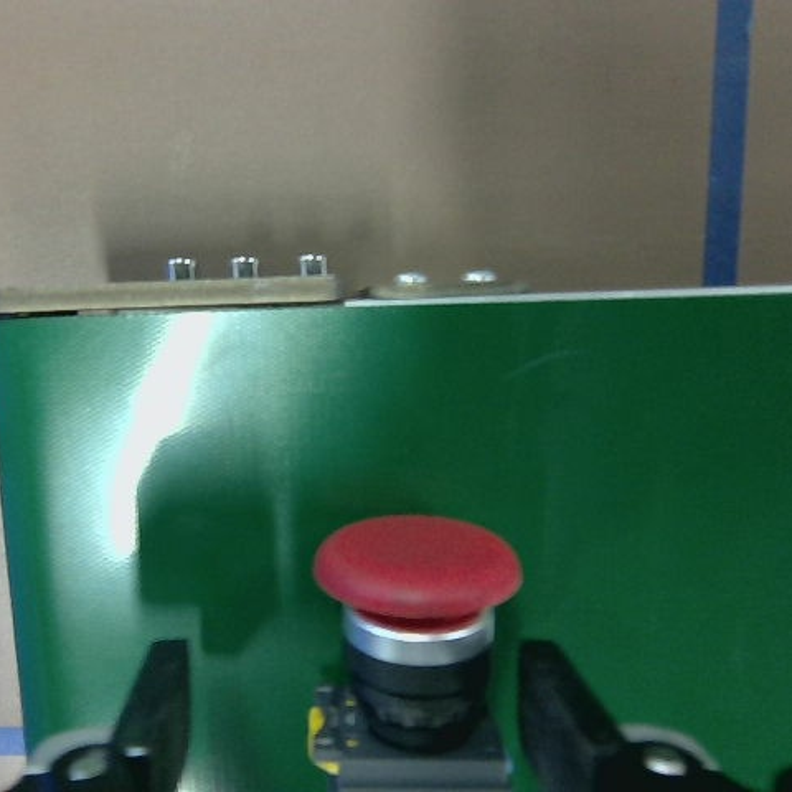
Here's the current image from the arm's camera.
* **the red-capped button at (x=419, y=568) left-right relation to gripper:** Right
